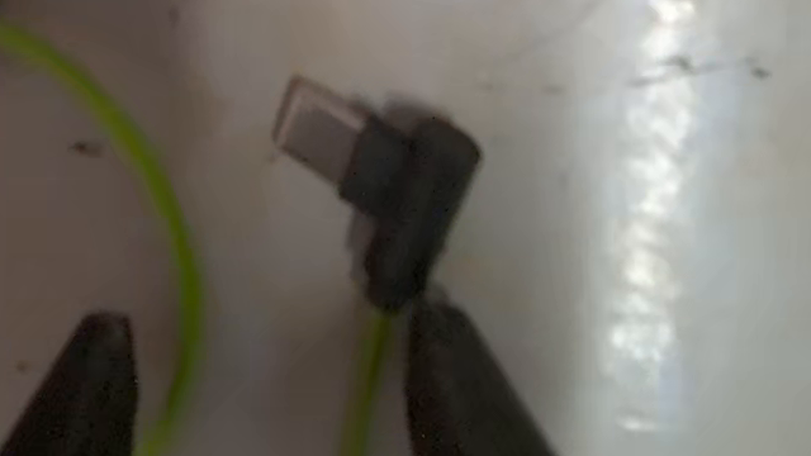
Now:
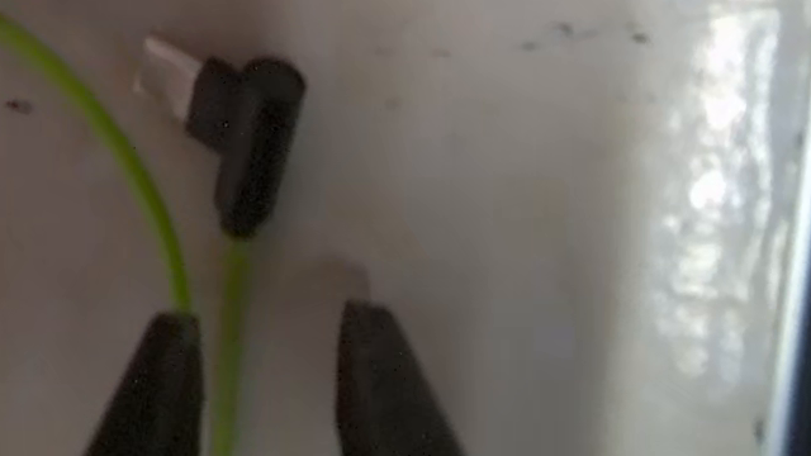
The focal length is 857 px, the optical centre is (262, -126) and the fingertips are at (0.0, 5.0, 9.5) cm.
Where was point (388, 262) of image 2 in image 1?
[494, 310]
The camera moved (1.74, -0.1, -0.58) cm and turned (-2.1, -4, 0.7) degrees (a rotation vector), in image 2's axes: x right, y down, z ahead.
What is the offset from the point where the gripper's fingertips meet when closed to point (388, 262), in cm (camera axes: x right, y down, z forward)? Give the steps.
In image 1: (494, 310)
Lens distortion: small
Corrected for the turn = (494, 310) rotated by (2.1, 4, -0.7) degrees = (560, 277)
Disparity in x = 560 - 388 = 172 px
Pixels from centre = 560 - 262 = 298 px
Depth = (focal length * move right - pixels from centre * move ahead) / disparity = (857 * 1.74 - 298 * (-0.58)) / 172 = (1491.18 - (-172.84)) / 172 = 1664.02 / 172 = 9.7 cm
Right of the camera ≈ 1.4 cm
Down from the camera ≈ 4.1 cm
Offset = (right, down, depth) - fingertips = (1.4, 4.1, 9.7) - (0.0, 5.0, 9.5) = (1.4, -0.9, 0.2) cm
Between the fingers? maybe
